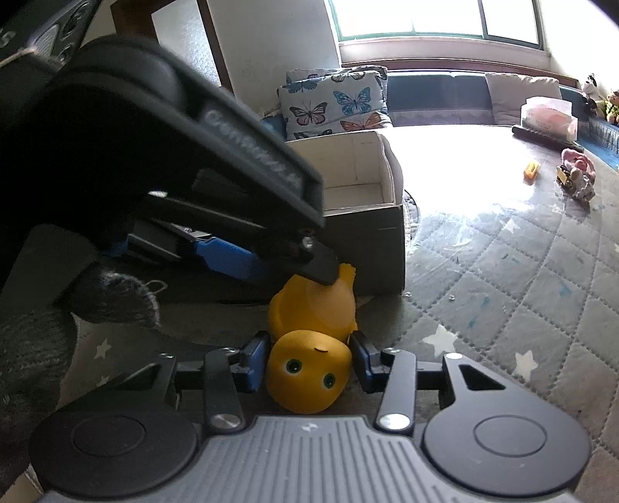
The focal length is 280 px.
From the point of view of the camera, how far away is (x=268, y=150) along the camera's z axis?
0.069 m

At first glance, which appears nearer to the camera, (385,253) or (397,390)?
(397,390)

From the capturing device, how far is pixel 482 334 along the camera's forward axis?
0.157 meters

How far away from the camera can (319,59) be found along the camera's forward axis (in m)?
1.550

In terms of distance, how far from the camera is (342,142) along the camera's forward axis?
30.7 centimetres

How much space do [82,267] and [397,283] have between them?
178 millimetres

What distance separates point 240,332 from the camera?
0.206m

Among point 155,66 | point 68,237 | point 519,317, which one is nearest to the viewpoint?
point 155,66

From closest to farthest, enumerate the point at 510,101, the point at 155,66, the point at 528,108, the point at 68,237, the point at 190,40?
the point at 155,66 → the point at 68,237 → the point at 528,108 → the point at 510,101 → the point at 190,40

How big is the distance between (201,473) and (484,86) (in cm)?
209.2

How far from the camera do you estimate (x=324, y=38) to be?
1456mm

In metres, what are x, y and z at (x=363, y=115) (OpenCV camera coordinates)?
(0.306, -0.822, 1.398)

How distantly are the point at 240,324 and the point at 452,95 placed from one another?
6.256 ft

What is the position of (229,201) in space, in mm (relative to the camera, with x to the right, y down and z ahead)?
(-21, -17, 73)

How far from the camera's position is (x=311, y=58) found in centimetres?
155.5

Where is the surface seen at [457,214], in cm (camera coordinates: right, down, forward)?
(15.0, -5.2, 25.8)

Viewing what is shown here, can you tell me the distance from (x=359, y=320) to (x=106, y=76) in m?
0.187

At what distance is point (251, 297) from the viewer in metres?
0.221

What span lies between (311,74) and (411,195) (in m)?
1.594

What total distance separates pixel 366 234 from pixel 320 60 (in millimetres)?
1940

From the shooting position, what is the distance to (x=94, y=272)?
0.077 metres

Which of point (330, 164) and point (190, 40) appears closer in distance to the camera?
point (330, 164)
